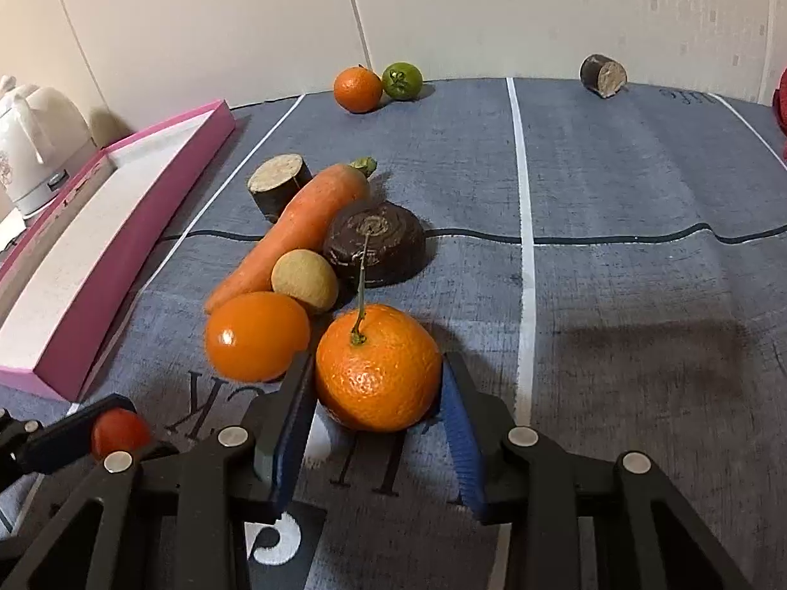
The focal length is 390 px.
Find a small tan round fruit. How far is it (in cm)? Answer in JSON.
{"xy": [305, 280], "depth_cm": 14.6}
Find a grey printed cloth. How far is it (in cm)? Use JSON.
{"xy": [640, 322], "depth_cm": 11.9}
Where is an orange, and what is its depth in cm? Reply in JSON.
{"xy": [378, 367], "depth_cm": 10.1}
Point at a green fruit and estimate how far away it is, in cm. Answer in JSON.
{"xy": [402, 81], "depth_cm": 28.3}
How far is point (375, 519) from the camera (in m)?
0.097
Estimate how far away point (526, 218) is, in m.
0.174
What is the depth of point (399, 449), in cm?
11.2
